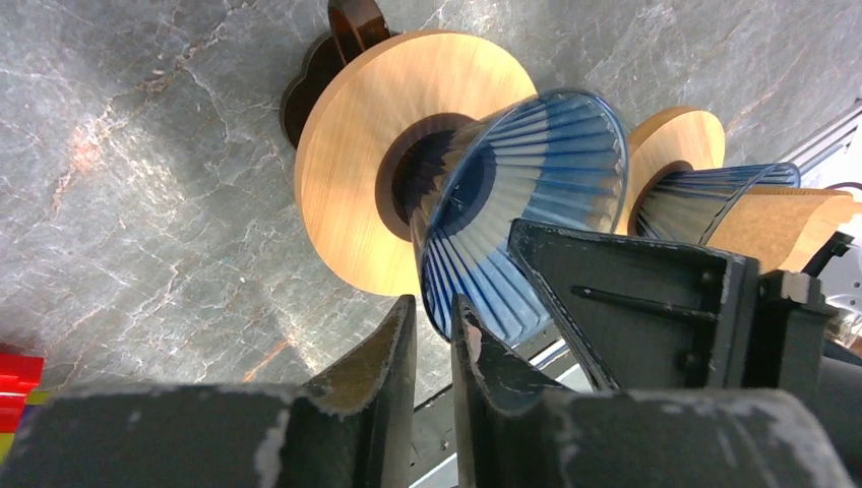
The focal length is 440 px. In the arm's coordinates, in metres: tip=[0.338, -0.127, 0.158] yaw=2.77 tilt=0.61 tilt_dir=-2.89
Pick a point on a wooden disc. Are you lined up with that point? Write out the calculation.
Wooden disc: at (429, 73)
Spot straight below the gripper: (372, 234)
Gap right in the picture: about 0.026 m
Gap up in the picture: about 0.064 m
Picture right, in the arm's axes = (cos(yaw), sin(yaw)) = (cos(2.77), sin(2.77)) = (-0.932, 0.363)
Picture up, in the arm's axes = (-sin(yaw), cos(yaw)) = (-0.363, -0.932)
Move = gap right * picture right + gap up * picture up = 0.026 * (-0.932, 0.363) + 0.064 * (-0.363, -0.932) = (-0.047, -0.050) m
New position = tip + move = (0.338, -0.127) + (-0.047, -0.050) = (0.291, -0.177) m
Distance to move = sqrt((-0.047)^2 + (-0.050)^2) = 0.069 m
Lined up (within 0.02 m)? 0.069 >= 0.02, so no
